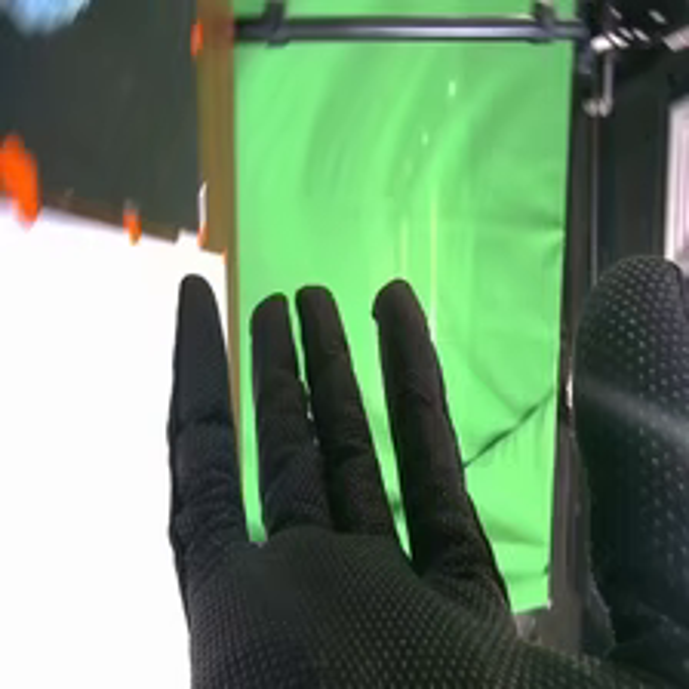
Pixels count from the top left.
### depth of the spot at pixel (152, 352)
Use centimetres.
27cm

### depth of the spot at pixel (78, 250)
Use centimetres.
20cm

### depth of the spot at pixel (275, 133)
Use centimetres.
122cm

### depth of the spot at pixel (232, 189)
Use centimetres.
46cm

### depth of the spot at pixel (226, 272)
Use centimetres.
44cm

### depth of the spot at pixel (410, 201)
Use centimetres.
127cm

